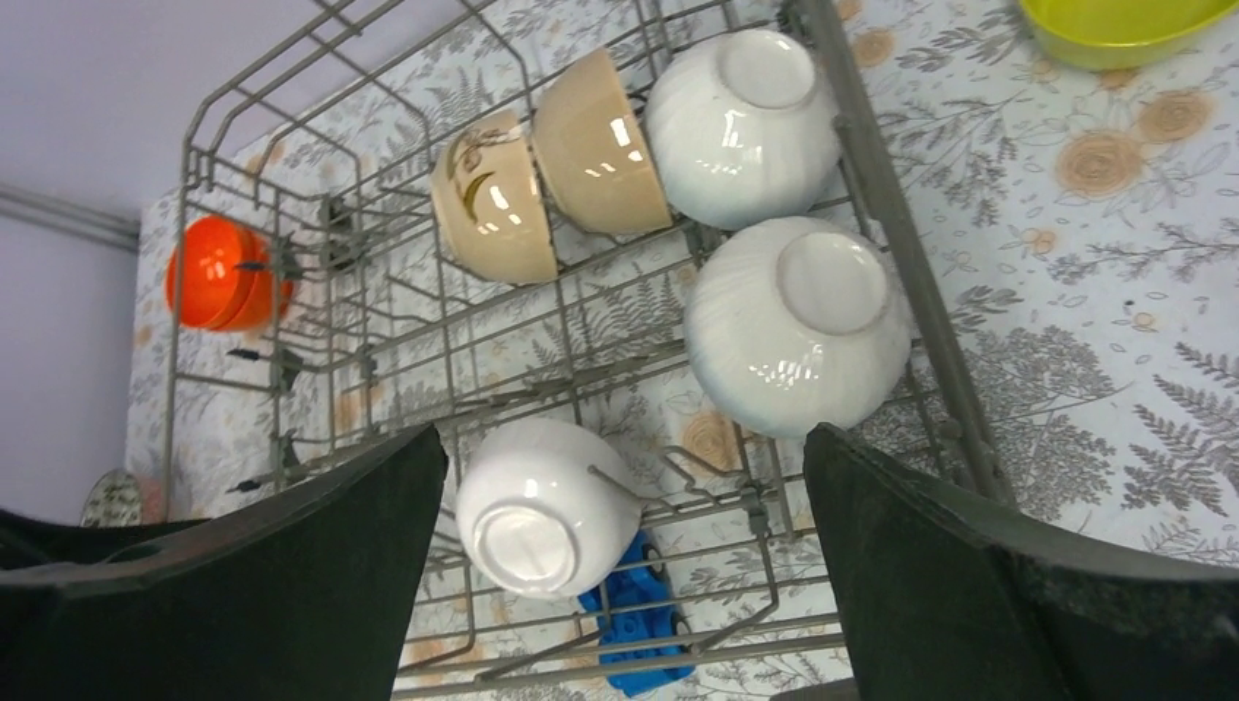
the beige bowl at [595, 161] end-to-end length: 3.8 inches.
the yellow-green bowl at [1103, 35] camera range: 14.0 inches.
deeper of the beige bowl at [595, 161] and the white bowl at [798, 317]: The beige bowl.
